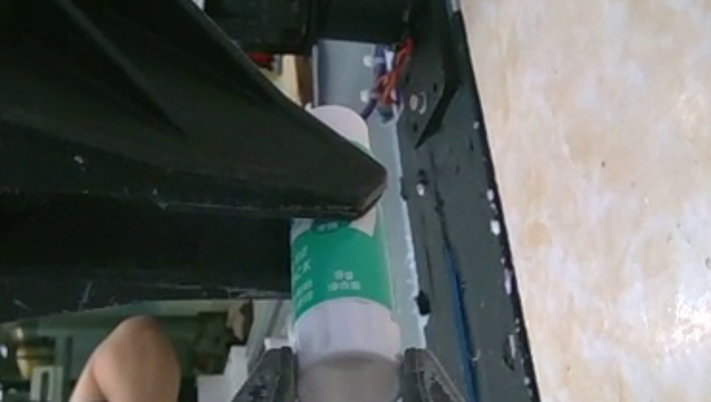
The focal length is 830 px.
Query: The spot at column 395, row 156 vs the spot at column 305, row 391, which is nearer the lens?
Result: spot at column 305, row 391
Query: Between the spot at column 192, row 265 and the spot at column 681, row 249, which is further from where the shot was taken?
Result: spot at column 681, row 249
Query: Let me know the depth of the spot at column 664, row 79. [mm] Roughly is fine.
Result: 293
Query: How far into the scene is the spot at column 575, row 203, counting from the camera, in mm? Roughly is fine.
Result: 350
